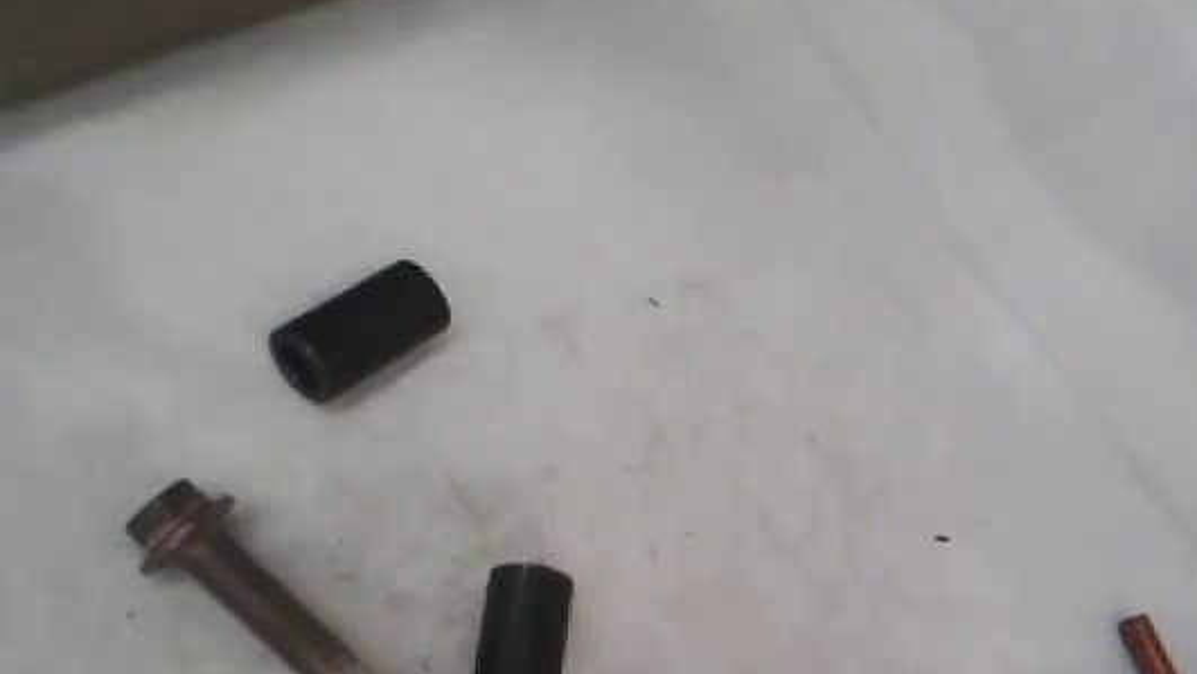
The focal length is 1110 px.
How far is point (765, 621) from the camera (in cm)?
26.2
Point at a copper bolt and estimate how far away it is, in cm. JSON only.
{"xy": [176, 526], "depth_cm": 19.7}
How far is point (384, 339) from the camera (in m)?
0.226
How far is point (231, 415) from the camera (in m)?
0.218
